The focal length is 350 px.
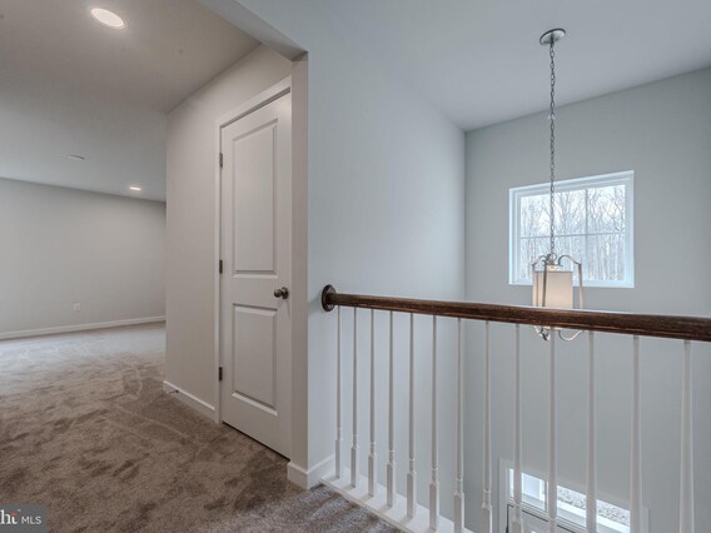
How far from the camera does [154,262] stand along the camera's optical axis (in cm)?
685

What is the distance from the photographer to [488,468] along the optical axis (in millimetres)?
1301

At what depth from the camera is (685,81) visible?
2.50 metres

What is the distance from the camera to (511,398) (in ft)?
10.8

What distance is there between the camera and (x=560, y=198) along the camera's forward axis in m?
3.14

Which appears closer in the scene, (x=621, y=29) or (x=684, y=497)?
(x=684, y=497)

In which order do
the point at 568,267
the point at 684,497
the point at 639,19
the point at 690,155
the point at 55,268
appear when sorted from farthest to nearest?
the point at 55,268, the point at 568,267, the point at 690,155, the point at 639,19, the point at 684,497

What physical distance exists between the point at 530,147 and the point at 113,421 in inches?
158

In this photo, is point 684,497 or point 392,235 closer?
point 684,497

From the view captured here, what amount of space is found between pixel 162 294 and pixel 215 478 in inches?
240

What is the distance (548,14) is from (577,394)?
2775 mm

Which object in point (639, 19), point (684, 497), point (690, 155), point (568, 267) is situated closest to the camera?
point (684, 497)

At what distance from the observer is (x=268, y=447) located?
81.6 inches

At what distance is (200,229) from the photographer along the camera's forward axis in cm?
262

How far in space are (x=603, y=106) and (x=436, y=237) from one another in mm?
1701

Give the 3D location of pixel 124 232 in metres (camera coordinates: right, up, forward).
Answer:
(-4.22, 0.63, 6.43)

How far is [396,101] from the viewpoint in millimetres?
2432

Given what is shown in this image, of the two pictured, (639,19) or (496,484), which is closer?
(639,19)

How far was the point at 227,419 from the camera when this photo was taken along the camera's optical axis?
238cm

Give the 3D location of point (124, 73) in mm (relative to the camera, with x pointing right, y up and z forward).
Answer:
(-1627, 1362, 2481)

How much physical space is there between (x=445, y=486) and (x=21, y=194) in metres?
6.96

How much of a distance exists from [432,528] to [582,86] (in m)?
3.13

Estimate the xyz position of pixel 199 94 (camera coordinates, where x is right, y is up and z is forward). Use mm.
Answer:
(-1186, 1310, 2672)
